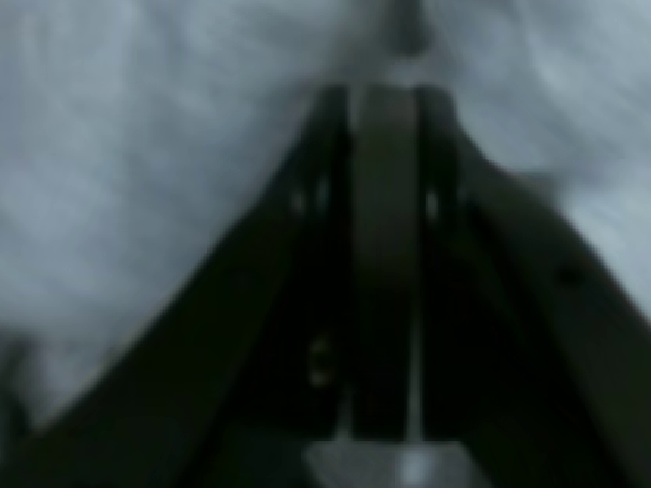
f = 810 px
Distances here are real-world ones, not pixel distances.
Operator: How much is the distance from point column 565, row 187 to point column 190, row 454?
Robot: Straight-line distance, point column 565, row 187 to point column 190, row 454: 12.5 cm.
Operator: camera to point column 617, row 394 distance pls
Robot: As far as I can tell, point column 617, row 394 is 6.4 cm from the camera.
Operator: What depth would a depth sensor at the camera report for point column 565, row 187?
Robot: Point column 565, row 187 is at a depth of 16.8 cm.
Operator: In this photo, does point column 512, row 309 lie less than 20 cm from the point the shot was taken from?
Robot: yes
Operator: Of point column 244, row 329 and point column 531, row 140, which sits deeper in the scene?
Robot: Between point column 244, row 329 and point column 531, row 140, the greater distance from the camera belongs to point column 531, row 140.
